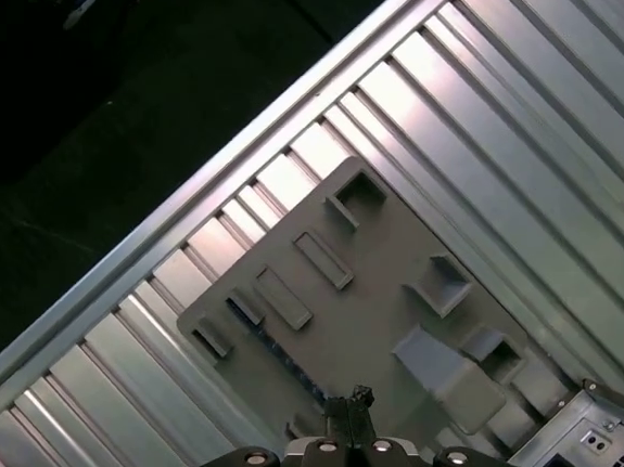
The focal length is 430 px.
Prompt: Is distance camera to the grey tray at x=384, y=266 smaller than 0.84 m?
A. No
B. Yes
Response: B

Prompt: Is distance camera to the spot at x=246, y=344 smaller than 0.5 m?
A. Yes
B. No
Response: A

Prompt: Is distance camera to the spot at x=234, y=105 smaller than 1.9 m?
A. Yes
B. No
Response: A

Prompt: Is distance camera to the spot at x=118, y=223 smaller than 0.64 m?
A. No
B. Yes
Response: A

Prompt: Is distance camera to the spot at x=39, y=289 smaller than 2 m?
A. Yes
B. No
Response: A

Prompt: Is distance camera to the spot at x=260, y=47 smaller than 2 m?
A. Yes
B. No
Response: A

